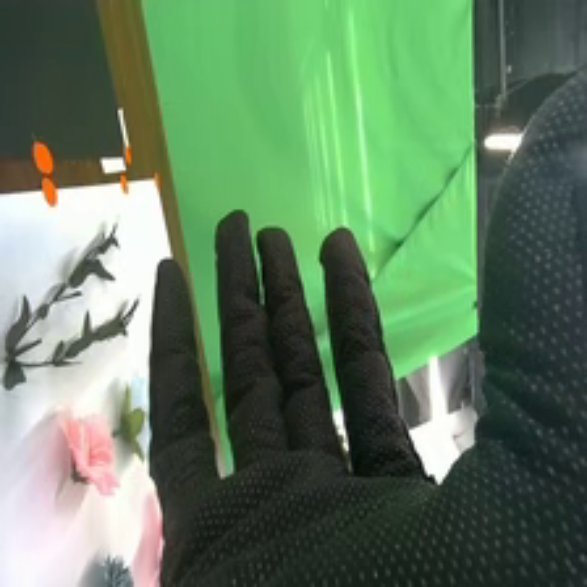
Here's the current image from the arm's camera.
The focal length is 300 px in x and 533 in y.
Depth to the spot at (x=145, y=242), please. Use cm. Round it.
About 37 cm
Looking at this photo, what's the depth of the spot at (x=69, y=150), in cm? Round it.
About 26 cm
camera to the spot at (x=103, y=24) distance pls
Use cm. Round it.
About 35 cm
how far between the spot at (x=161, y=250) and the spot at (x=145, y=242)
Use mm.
About 42 mm
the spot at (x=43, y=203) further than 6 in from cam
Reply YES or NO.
YES
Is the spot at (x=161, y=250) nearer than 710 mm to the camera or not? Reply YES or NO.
YES
